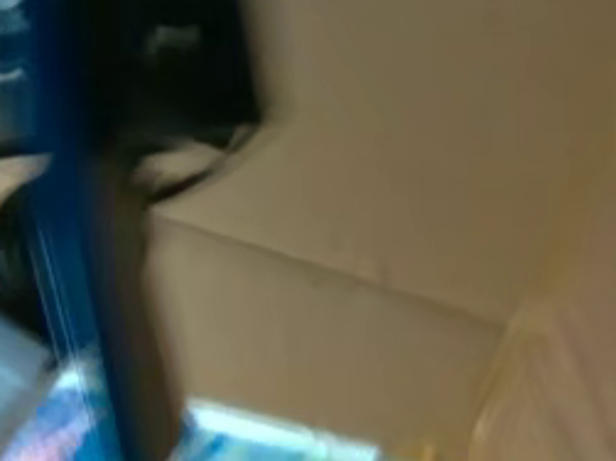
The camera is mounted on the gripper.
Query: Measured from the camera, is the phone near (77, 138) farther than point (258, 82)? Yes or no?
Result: No
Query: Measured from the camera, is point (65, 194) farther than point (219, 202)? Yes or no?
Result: No
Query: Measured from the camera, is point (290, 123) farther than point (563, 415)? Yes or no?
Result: Yes
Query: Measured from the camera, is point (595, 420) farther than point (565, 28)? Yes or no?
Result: No
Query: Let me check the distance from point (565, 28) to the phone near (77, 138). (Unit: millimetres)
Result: 697
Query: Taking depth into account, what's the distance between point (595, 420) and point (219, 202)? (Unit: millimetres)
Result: 456
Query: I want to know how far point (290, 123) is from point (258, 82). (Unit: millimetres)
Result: 579
